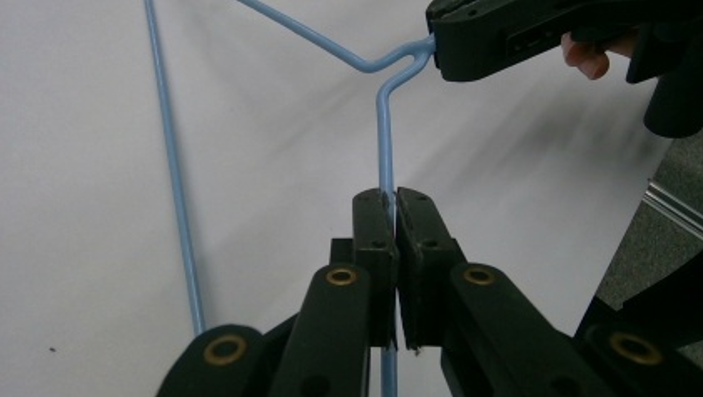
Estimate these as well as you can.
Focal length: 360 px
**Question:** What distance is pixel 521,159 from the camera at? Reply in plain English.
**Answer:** Estimated at 0.203 metres.

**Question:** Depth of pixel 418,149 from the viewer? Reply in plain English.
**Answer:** Depth: 0.197 metres.

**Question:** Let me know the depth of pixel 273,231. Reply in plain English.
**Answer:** 0.164 metres.

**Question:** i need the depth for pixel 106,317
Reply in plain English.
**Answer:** 0.139 metres from the camera.

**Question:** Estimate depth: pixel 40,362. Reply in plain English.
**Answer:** Depth: 0.129 metres.

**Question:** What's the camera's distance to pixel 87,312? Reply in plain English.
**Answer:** Close to 0.139 metres.

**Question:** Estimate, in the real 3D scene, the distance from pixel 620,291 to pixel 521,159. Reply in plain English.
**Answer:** Estimated: 0.907 metres.

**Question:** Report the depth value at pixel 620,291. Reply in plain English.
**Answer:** Pixel 620,291 sits about 0.872 metres away.

